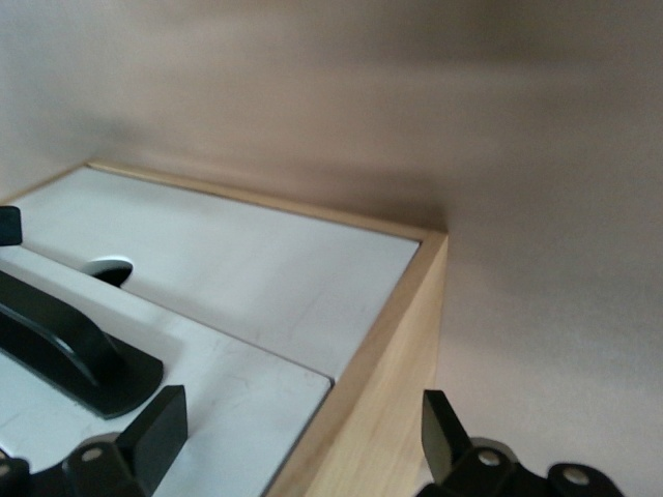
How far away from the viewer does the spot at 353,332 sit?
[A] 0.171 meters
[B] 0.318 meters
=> A
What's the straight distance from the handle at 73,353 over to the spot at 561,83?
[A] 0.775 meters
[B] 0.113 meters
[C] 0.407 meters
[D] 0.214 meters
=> D
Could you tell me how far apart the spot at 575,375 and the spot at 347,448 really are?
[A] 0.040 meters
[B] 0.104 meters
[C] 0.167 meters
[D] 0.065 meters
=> C
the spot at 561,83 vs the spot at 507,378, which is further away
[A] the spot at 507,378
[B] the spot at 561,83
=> A
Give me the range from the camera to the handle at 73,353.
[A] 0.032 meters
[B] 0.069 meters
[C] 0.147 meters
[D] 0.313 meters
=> C
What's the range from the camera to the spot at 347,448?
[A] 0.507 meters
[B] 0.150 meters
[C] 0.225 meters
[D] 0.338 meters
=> B
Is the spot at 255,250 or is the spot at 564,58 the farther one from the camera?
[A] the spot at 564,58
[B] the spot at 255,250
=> B
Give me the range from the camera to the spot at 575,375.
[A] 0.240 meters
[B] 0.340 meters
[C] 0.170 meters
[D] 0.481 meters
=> A
